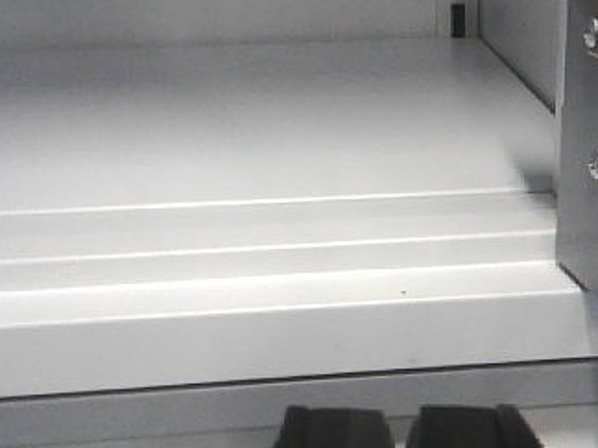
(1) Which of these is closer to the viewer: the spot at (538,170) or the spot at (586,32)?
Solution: The spot at (586,32)
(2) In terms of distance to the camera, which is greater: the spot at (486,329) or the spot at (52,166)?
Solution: The spot at (52,166)
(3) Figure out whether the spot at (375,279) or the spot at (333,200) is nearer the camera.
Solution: The spot at (375,279)
